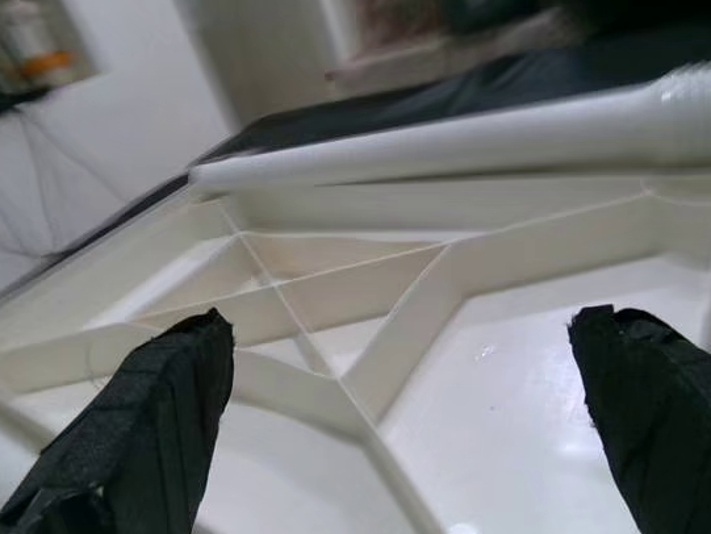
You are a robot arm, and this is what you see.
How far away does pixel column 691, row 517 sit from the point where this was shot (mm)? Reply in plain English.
In this image, the depth of pixel column 691, row 517 is roughly 70 mm.

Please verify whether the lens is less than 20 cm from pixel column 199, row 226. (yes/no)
no

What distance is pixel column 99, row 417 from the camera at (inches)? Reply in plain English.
The distance between the lens and pixel column 99, row 417 is 2.6 in.

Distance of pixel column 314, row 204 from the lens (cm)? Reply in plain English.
Measured from the camera, pixel column 314, row 204 is 36.8 cm away.

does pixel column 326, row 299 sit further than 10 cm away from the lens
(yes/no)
yes

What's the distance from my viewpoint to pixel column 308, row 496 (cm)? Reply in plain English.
Pixel column 308, row 496 sits 17.0 cm from the camera.

